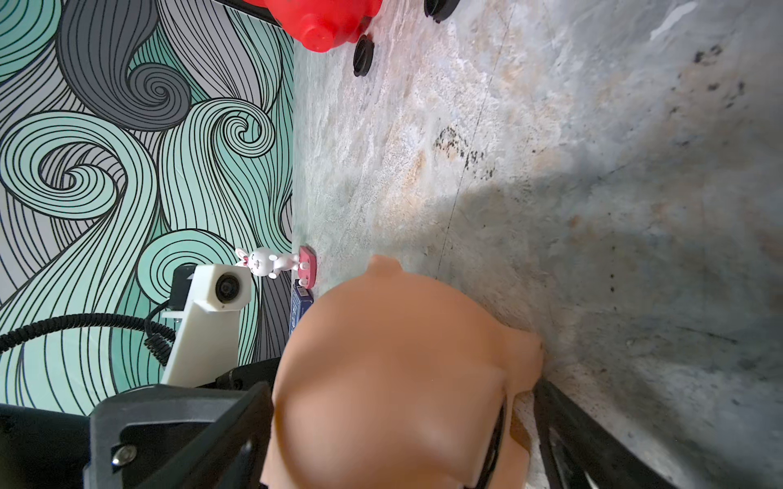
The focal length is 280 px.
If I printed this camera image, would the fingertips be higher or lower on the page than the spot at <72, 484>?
The fingertips are higher in the camera image.
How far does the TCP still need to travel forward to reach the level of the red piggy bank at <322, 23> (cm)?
Looks like 23.5 centimeters.
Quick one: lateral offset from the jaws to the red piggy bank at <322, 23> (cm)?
Probably 7.0 centimeters left.
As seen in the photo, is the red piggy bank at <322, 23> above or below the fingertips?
In the photo, the red piggy bank at <322, 23> is above the fingertips.
